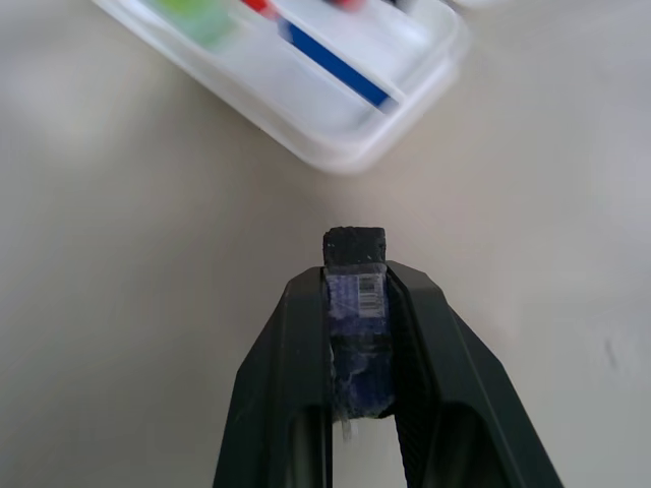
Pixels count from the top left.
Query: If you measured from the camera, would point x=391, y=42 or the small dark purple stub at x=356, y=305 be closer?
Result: small dark purple stub at x=356, y=305
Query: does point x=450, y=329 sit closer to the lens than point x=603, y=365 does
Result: yes
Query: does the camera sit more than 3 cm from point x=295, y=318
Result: yes
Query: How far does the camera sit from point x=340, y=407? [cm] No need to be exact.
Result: 7
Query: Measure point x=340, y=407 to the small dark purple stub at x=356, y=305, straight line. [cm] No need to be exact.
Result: 2
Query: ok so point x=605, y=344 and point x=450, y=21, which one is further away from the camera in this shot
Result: point x=450, y=21
